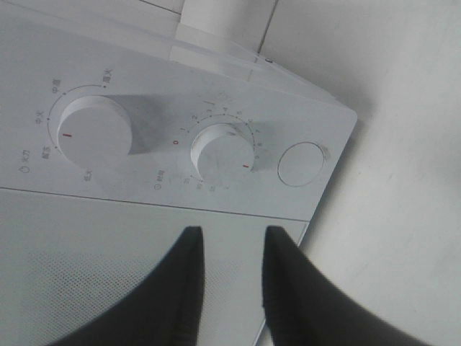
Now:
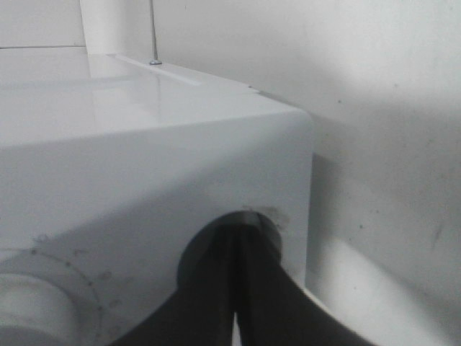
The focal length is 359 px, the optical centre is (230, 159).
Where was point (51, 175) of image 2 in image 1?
[264, 101]
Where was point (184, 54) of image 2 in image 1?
[284, 60]
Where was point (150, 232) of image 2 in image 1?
[282, 135]
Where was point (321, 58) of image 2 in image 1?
[370, 94]
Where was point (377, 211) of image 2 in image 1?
[368, 168]
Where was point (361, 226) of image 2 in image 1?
[358, 174]
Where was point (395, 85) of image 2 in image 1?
[395, 116]
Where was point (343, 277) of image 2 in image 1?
[340, 198]
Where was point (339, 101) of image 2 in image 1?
[370, 116]
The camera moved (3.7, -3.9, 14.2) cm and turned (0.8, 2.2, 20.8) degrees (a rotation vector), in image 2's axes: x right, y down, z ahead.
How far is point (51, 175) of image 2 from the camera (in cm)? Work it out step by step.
Match in image 1: (264, 101)
Lens distortion: small
With the camera's turn undone = (264, 101) rotated by (-0.8, -2.2, -20.8) degrees = (229, 100)
Parallax in x = 229 - 51 = 178 px
Pixels from centre = 229 - 230 = -1 px
Depth = (focal length * move right - pixels from centre * move ahead) / parallax = (359 * 3.7 - (-1) * 14.2) / 178 = (1328.3 - (-14.2)) / 178 = 1342.5 / 178 = 7.5 cm
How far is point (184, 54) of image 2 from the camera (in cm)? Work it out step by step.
Match in image 1: (284, 60)
Lens distortion: small
With the camera's turn undone = (284, 60) rotated by (-0.8, -2.2, -20.8) degrees = (233, 55)
Parallax in x = 233 - 184 = 49 px
Pixels from centre = 233 - 230 = 3 px
Depth = (focal length * move right - pixels from centre * move ahead) / parallax = (359 * 3.7 - 3 * 14.2) / 49 = (1328.3 - 42.6) / 49 = 1285.7 / 49 = 26.2 cm
